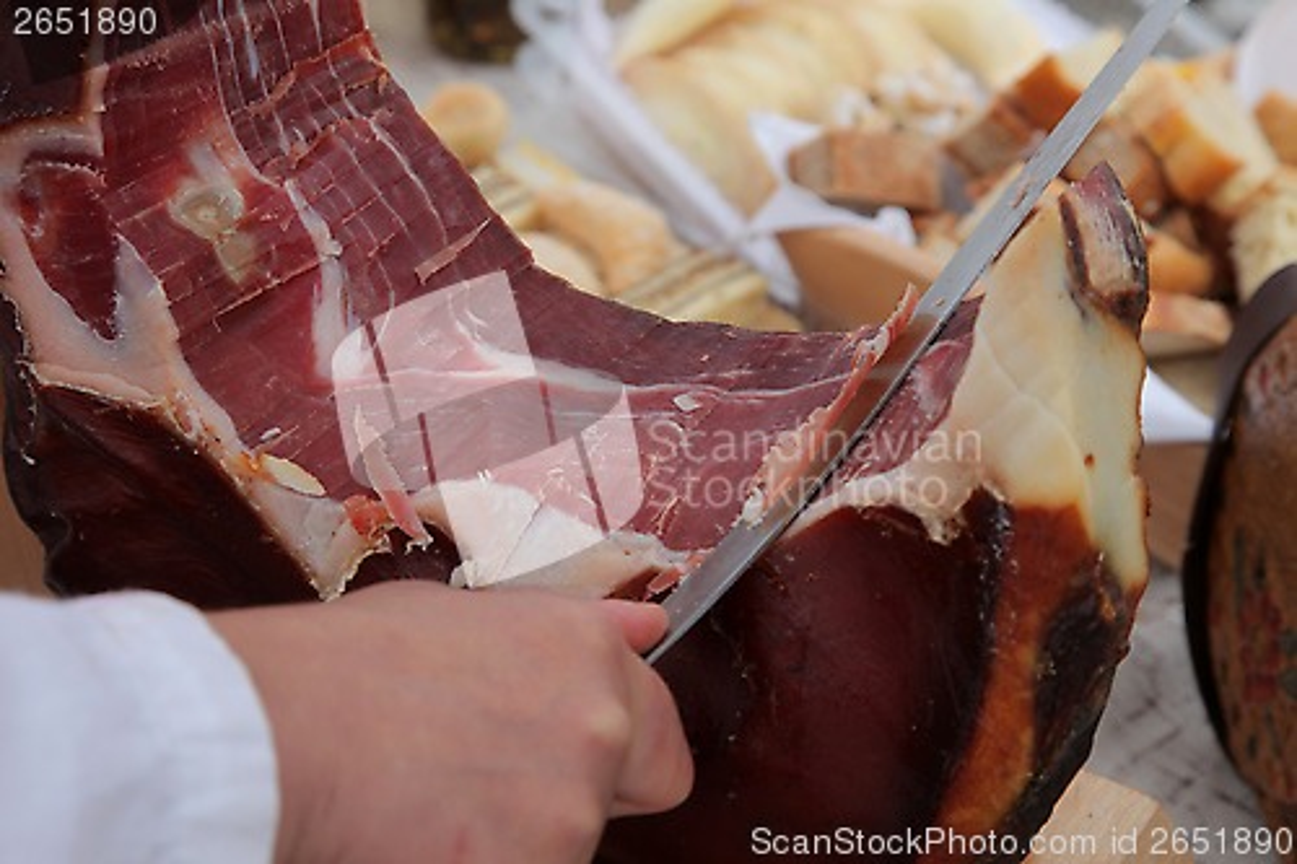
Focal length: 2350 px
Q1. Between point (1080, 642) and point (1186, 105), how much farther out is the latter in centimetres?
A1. About 54.0cm

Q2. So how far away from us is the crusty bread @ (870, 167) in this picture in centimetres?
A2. About 101.0cm

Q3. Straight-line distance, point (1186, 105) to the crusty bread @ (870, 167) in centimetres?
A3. About 14.3cm

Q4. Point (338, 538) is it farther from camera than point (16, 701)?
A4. Yes

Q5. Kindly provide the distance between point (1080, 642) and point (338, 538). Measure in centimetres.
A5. About 17.4cm

